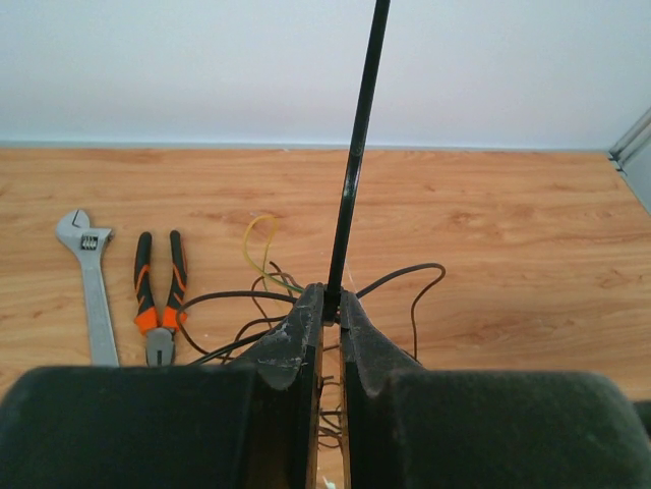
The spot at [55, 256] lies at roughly 0.482 m from the camera.
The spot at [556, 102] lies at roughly 0.688 m from the camera.
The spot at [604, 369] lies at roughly 0.507 m from the camera.
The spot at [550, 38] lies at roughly 0.583 m from the camera.
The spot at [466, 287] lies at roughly 0.546 m from the camera.
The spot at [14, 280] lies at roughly 0.457 m from the camera.
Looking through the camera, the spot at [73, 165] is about 0.563 m away.
